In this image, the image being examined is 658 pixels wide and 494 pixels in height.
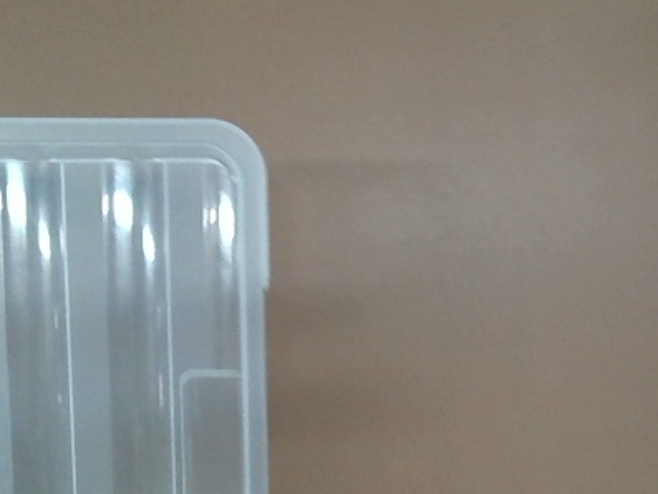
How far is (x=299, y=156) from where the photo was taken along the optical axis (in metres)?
0.57

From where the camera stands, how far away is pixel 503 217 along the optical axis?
22.07 inches

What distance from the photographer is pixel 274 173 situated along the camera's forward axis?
22.53 inches

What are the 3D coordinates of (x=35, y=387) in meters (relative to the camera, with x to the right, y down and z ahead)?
(-0.202, 0.098, 0.456)

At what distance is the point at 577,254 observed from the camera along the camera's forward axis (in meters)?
0.56

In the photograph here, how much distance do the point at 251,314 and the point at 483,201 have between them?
26.1cm

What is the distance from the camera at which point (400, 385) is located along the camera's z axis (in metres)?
0.56

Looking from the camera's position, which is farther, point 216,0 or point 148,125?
point 216,0

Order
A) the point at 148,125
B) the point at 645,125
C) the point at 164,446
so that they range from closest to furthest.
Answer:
the point at 148,125 < the point at 164,446 < the point at 645,125

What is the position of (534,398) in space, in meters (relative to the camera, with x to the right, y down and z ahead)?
(0.186, 0.137, 0.556)

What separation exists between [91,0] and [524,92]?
38.0 centimetres

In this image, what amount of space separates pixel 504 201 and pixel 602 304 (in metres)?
0.13

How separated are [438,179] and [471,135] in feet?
0.16

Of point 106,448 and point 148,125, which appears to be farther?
point 106,448

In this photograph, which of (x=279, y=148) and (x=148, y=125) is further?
(x=279, y=148)

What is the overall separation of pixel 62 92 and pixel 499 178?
0.39 meters

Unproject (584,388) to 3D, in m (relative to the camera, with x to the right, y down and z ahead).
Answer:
(0.231, 0.128, 0.553)

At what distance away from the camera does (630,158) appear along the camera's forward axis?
555 mm

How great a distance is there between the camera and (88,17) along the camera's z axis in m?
0.58

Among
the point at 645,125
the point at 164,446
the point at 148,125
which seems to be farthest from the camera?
the point at 645,125

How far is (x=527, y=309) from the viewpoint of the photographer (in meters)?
0.56

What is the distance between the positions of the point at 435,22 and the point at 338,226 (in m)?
0.20

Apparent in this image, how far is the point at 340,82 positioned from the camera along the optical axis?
570mm
